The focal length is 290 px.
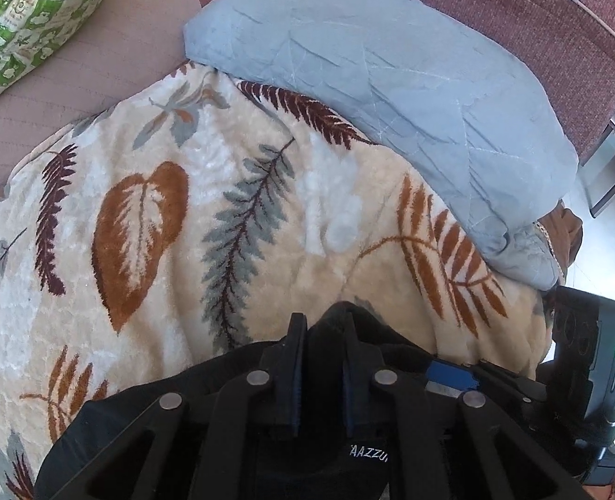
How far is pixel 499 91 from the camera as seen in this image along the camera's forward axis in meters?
0.263

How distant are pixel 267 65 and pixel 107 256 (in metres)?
0.297

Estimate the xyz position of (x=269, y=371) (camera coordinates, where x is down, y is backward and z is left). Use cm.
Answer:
(3.8, -8.3, 1.2)

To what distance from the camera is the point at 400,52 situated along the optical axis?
26.8 cm

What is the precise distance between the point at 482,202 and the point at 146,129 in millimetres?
407

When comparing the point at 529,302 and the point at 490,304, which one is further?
the point at 529,302

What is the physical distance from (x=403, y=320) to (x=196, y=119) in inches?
13.29

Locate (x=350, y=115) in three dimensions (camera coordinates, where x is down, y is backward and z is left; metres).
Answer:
(-0.149, -0.291, -0.046)

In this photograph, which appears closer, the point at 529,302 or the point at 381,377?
the point at 381,377

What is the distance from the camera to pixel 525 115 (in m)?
0.259

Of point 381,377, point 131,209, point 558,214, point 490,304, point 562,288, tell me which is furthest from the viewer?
point 558,214

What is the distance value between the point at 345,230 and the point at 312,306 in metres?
0.073

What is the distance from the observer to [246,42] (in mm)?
316

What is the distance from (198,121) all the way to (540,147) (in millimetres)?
434

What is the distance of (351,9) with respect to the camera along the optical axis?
0.311 m

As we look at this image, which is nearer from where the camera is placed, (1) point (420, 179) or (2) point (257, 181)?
(1) point (420, 179)

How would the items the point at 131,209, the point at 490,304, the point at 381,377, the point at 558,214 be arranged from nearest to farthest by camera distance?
the point at 381,377 < the point at 490,304 < the point at 131,209 < the point at 558,214

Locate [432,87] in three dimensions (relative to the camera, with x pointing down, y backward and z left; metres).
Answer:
(-0.172, -0.247, -0.130)

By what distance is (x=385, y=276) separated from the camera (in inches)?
9.49

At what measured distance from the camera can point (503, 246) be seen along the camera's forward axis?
0.239m

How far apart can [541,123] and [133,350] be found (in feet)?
1.712

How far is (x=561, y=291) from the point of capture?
0.150 metres

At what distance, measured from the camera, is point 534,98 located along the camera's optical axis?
283 mm
